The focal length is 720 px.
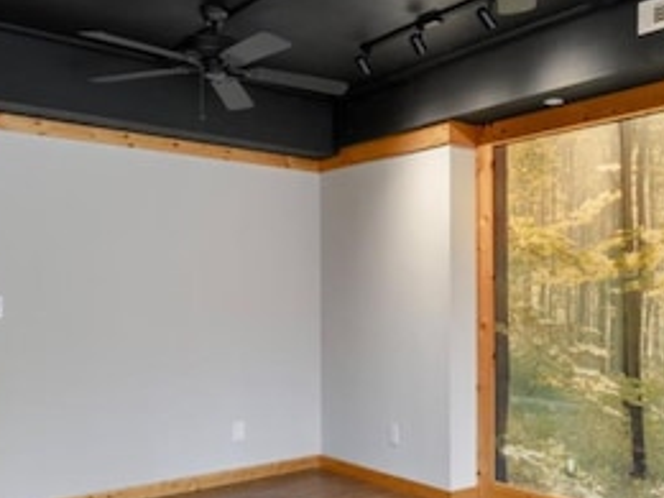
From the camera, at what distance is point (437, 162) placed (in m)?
4.95

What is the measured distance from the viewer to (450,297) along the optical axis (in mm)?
4782

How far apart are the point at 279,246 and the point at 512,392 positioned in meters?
2.27

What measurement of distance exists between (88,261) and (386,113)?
7.46 ft

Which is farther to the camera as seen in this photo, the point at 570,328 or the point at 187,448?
the point at 187,448

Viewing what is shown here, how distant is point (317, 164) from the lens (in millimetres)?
6189

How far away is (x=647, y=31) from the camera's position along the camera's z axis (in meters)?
3.45

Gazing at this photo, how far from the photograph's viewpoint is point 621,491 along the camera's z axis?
12.8 feet

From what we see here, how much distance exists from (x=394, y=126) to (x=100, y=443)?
2965 millimetres

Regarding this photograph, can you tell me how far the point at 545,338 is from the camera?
4512 millimetres

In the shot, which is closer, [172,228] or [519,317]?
[519,317]

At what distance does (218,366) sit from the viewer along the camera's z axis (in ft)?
18.7

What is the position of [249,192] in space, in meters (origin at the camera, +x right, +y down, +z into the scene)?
(-0.58, -0.41, 5.91)

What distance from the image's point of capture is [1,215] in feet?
16.8

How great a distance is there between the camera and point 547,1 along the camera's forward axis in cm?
375

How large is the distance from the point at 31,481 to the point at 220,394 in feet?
4.25

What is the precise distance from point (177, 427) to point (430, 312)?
204cm

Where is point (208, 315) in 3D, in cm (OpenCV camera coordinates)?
(-86, 51, 570)

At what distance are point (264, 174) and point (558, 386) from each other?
2872mm

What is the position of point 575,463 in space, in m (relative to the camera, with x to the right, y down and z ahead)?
(1.51, 1.33, 4.19)
